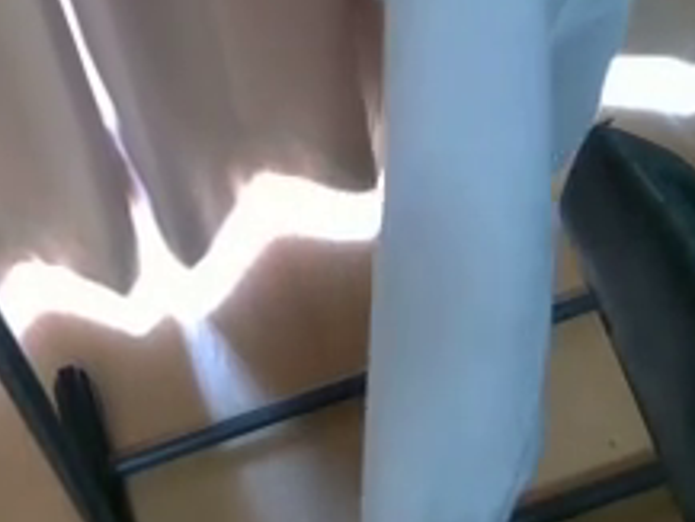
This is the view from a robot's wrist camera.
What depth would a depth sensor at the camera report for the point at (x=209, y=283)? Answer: 1002 mm
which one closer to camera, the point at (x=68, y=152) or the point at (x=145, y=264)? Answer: the point at (x=68, y=152)
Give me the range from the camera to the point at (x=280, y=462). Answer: 900 mm
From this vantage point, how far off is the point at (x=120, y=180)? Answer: 890 mm
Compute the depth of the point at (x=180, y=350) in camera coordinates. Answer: 968 mm
